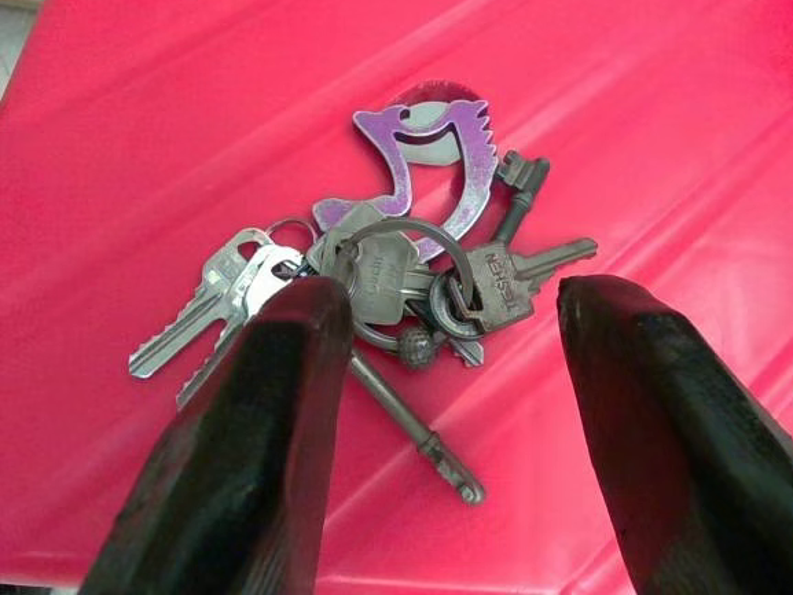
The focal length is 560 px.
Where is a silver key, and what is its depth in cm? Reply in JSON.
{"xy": [227, 264], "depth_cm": 14.1}
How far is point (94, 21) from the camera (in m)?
0.165
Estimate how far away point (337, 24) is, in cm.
17.1
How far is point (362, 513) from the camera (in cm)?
12.9
